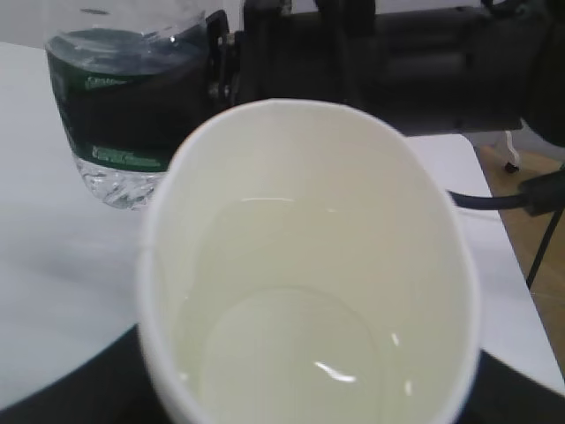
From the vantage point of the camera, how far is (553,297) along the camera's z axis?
4.122 feet

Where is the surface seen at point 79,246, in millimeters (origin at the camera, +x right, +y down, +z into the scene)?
(-130, 31, 282)

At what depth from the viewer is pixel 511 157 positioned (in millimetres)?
1757

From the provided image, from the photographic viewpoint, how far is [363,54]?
0.550 feet

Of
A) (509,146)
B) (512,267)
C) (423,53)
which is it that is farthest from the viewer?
(509,146)

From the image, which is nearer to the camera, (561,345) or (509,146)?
(561,345)

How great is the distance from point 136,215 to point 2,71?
0.896 ft

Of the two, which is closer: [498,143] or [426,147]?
[426,147]

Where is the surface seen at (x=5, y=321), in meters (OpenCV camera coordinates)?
(-0.146, 0.065, 0.232)

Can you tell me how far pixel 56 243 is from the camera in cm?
28.0

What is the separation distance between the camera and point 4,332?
0.227m

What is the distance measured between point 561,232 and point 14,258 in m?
1.673

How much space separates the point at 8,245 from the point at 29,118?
0.165m

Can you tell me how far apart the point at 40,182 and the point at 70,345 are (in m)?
0.150

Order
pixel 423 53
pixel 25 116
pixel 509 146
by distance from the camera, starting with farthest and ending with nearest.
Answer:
pixel 509 146 → pixel 25 116 → pixel 423 53

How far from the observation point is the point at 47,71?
0.471 meters

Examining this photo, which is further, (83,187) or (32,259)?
(83,187)

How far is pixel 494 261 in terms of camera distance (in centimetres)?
32.4

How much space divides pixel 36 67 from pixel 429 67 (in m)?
0.455

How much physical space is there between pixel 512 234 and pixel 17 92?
1473mm

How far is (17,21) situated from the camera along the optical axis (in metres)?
0.571

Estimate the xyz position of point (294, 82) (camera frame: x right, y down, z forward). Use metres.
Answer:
(0.005, -0.045, 0.169)

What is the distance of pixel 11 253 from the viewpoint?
0.269 metres
